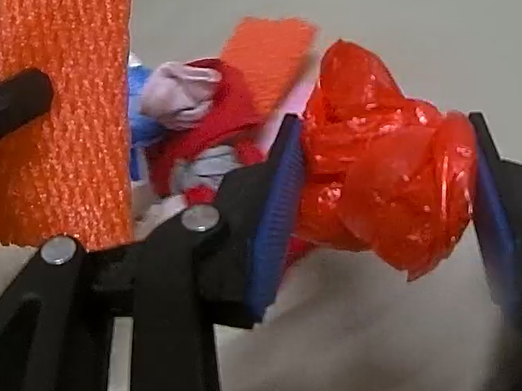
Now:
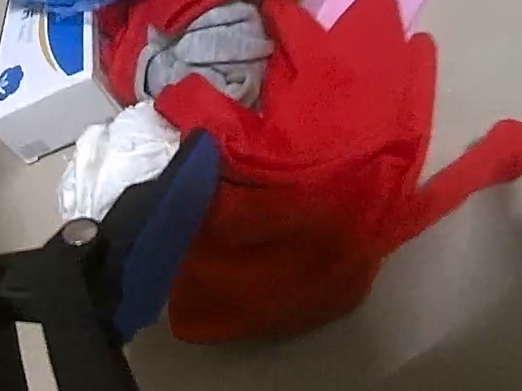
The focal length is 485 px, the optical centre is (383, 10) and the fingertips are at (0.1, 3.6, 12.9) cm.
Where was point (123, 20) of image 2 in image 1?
[161, 152]
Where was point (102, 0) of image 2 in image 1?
[149, 141]
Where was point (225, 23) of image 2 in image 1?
[217, 155]
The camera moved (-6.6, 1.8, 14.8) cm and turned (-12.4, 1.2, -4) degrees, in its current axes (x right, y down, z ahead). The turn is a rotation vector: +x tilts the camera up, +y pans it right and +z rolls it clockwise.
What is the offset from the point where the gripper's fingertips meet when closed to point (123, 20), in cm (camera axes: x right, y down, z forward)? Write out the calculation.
In image 1: (161, 152)
Lens distortion: too large to triangulate
Depth: about 17.8 cm
Right of the camera: about -10.7 cm
Down from the camera: about 0.4 cm
From the fingertips = (right, down, depth) - fingertips = (-10.7, 0.4, 17.8) - (0.1, 3.6, 12.9) = (-10.8, -3.2, 4.9) cm
Would the fingertips close on that exact spot? no
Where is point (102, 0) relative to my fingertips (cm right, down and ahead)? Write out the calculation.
In image 1: (149, 141)
Lens distortion: too large to triangulate
Depth: about 17.3 cm
Right of the camera: about -11.4 cm
Down from the camera: about -0.4 cm
From the fingertips = (right, down, depth) - fingertips = (-11.4, -0.4, 17.3) - (0.1, 3.6, 12.9) = (-11.5, -4.0, 4.4) cm
Would the fingertips close on that exact spot? no
